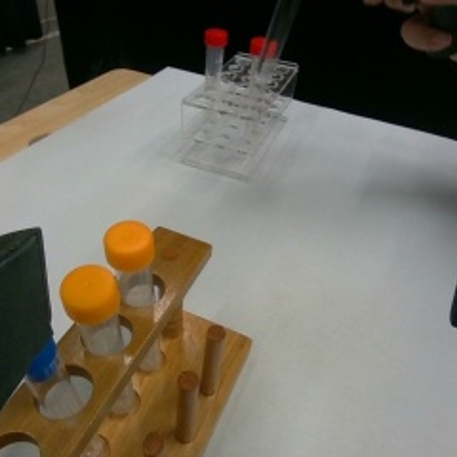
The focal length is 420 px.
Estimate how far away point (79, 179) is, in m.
0.42
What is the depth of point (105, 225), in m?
0.37
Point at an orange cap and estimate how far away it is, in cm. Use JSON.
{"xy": [88, 290], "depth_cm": 15.2}
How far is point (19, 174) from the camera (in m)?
0.42
